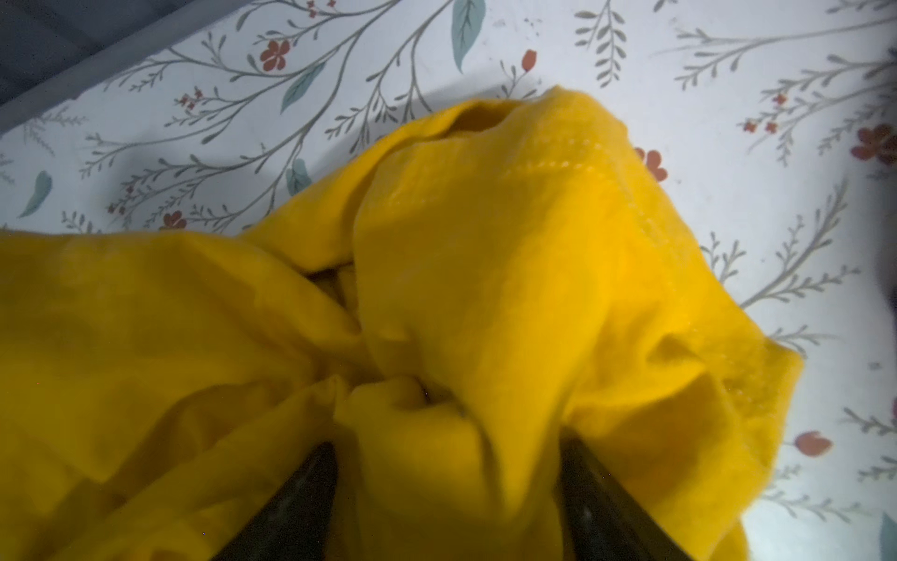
What is the remaining forward travel for the fingers to reach the soft mustard cloth @ x=263, y=345? (in m) Just the number.

0.015

What left-right and up-down translation of the end effector aligns it with the soft mustard cloth @ x=263, y=345, leaving depth alone? (in m) Just the number. Positive means right and down.

-0.054, -0.029

